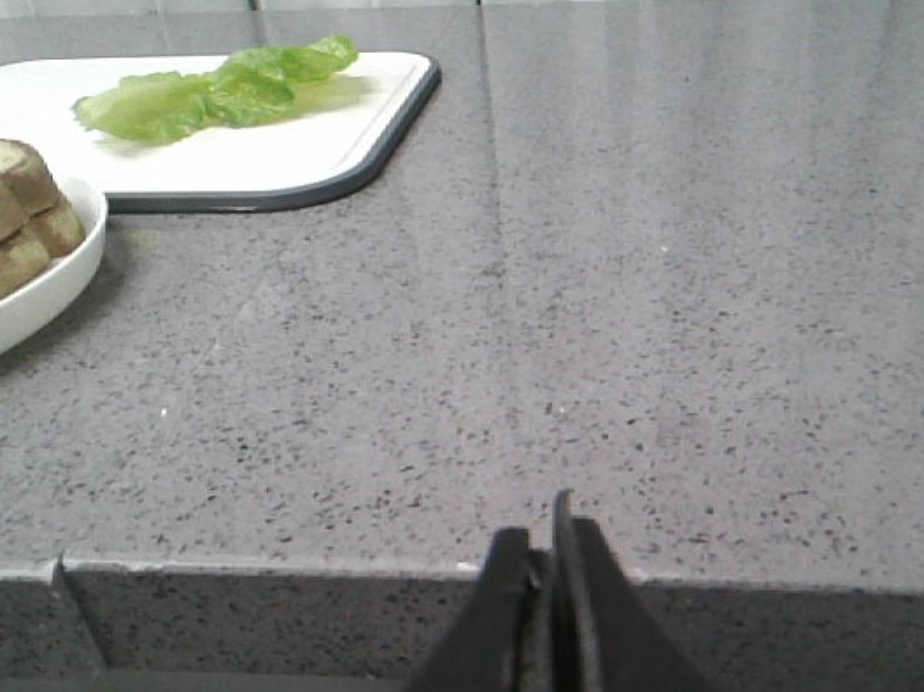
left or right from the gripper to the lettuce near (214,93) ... Left
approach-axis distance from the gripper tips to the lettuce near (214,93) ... 0.38 meters
